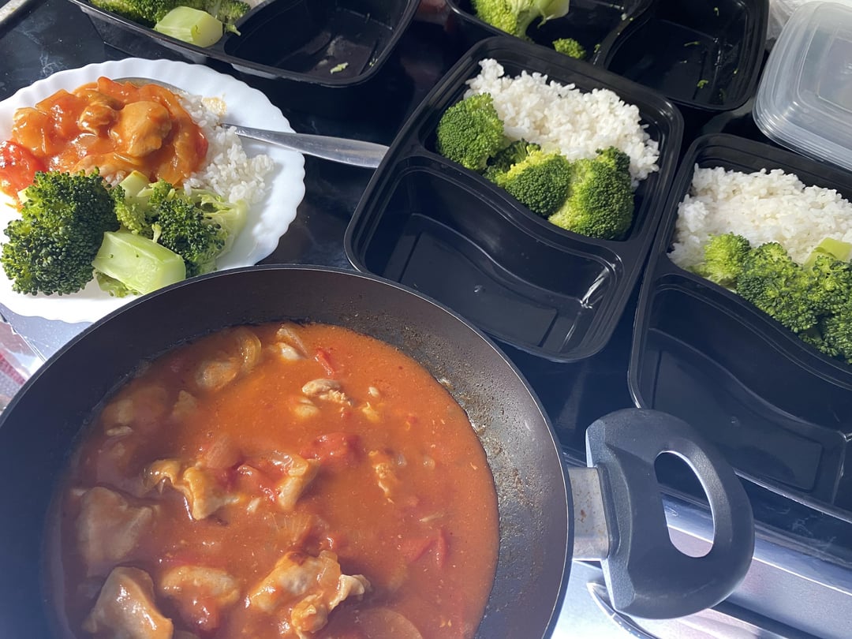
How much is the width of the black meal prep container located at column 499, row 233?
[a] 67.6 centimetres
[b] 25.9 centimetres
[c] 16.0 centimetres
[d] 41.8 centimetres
c
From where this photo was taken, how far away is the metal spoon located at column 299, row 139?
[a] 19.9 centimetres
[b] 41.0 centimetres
b
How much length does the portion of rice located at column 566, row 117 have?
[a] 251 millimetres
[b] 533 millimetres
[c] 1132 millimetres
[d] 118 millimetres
d
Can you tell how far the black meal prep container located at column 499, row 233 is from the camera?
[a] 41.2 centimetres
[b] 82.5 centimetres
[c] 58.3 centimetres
a
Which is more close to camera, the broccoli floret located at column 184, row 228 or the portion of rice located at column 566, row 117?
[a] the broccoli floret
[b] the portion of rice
a
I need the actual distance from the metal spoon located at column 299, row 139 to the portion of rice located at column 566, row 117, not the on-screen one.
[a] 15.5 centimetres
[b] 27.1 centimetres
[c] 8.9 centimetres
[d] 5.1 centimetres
a
